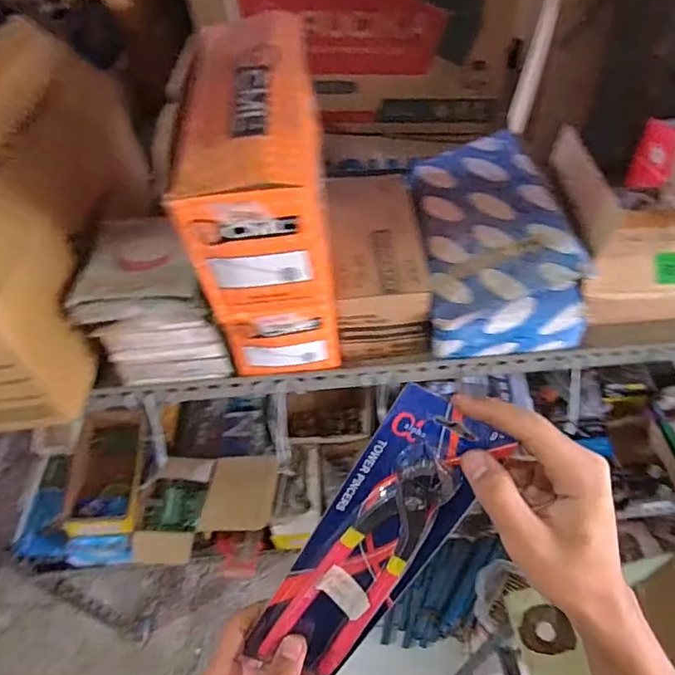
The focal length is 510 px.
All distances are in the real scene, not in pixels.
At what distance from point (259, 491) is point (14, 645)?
976 mm

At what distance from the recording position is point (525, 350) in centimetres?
60.7

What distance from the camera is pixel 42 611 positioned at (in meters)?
1.50

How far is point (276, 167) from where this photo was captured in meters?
0.45

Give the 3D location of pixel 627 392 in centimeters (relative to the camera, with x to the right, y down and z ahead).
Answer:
(68.5, 13.1, 110.4)

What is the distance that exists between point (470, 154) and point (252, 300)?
1.263 feet

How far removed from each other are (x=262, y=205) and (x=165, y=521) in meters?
0.77

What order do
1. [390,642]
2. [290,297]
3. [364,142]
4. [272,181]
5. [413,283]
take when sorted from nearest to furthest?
1. [272,181]
2. [290,297]
3. [413,283]
4. [364,142]
5. [390,642]

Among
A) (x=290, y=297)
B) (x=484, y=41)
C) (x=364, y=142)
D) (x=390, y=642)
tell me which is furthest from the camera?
(x=390, y=642)

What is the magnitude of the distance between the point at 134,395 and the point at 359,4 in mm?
663

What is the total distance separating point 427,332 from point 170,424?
0.74m

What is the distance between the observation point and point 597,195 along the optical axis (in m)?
0.58

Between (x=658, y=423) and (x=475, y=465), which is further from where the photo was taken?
(x=658, y=423)

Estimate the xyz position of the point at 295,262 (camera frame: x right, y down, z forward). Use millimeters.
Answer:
(-33, -65, 492)

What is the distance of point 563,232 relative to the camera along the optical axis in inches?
22.39

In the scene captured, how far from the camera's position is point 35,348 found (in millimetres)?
541

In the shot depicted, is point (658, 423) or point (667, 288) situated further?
point (658, 423)

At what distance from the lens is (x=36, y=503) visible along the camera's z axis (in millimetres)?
1037

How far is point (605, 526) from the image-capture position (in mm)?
269

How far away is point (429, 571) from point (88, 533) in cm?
87.7

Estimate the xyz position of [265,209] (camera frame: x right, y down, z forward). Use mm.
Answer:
(-53, -101, 446)

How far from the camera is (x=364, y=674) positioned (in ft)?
4.28

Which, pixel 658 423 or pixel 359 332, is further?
pixel 658 423
